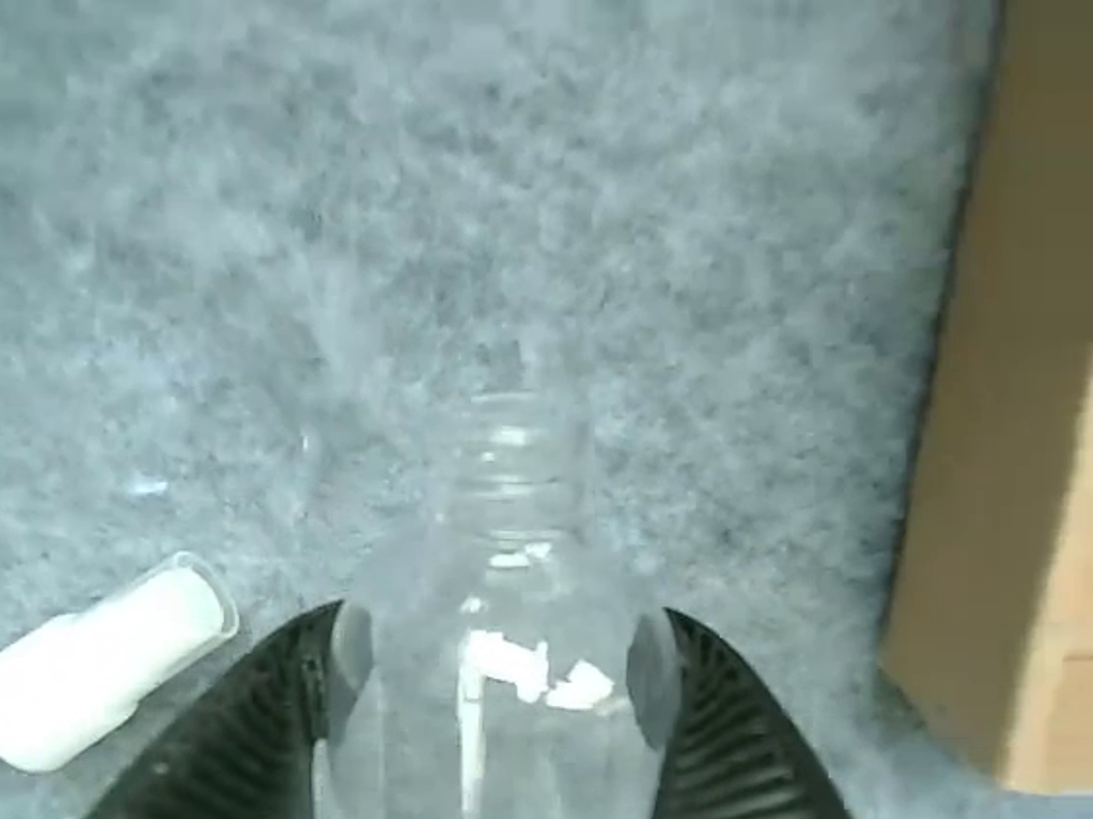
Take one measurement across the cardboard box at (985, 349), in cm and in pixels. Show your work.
True size ≈ 10.2 cm
Endpoints: (985, 117), (985, 775)
Size in the image = 775 − 117 = 658 px
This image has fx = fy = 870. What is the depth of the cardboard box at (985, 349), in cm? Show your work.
Distance = focal length × true size / size in the image = 870 × 10.2 / 658 = 13.5 cm
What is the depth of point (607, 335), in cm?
15.0
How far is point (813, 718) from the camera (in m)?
0.174
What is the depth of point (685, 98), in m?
0.139
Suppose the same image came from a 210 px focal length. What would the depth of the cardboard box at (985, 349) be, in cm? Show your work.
Distance = focal length × true size / size in the image = 210 × 10.2 / 658 = 3.3 cm
